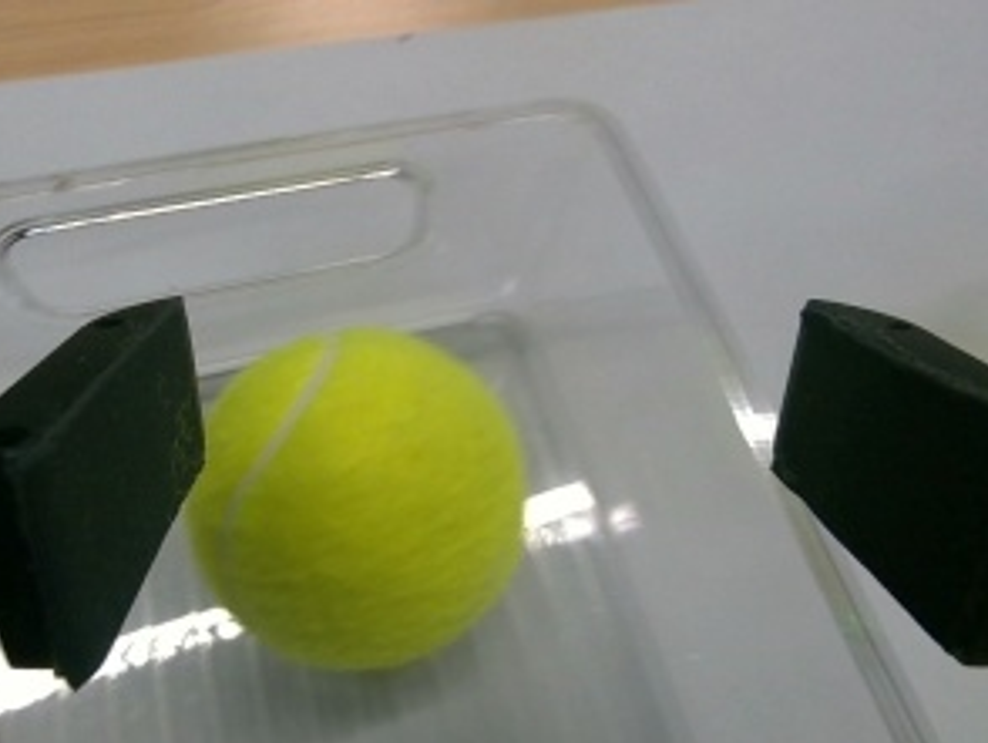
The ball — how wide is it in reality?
62 mm
